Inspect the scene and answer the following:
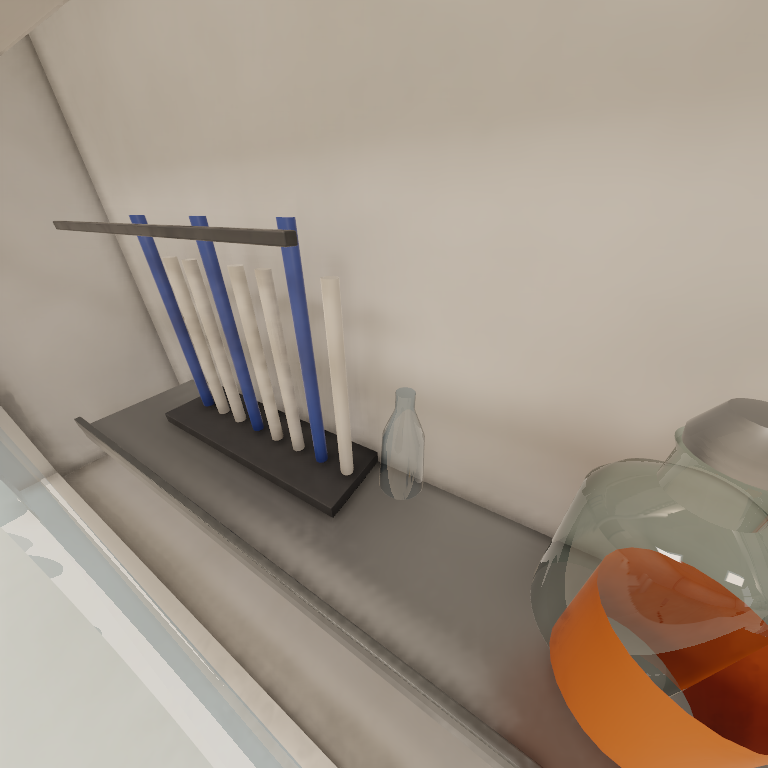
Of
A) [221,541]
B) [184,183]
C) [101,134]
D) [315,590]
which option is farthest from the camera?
[101,134]

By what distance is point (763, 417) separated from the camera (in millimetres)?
176

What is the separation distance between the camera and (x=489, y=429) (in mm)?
393

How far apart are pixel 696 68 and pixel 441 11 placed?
0.639ft

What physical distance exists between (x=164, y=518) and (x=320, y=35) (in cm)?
82.6

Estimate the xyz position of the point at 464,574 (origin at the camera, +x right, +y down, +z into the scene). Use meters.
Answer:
(0.108, 0.255, 0.379)

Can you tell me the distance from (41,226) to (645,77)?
0.962m

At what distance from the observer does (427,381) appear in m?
0.409

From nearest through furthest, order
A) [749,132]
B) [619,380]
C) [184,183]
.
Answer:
[749,132]
[619,380]
[184,183]

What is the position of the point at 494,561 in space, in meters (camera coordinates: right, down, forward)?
(0.154, 0.247, 0.394)

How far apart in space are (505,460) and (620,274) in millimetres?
258

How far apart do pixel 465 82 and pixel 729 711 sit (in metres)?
0.546

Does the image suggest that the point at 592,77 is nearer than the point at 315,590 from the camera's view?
Yes

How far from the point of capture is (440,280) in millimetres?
335

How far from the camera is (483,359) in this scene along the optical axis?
0.352 m

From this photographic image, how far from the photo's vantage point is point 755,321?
8.86 inches

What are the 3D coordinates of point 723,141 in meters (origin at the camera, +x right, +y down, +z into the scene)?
(0.235, -0.168, 0.196)

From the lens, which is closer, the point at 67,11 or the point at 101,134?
the point at 67,11

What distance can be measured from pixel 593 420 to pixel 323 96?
0.467 m

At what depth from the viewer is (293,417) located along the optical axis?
49.3 centimetres

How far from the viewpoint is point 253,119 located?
363 mm

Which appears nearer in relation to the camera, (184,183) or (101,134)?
(184,183)

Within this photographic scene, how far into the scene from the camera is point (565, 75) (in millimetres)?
218
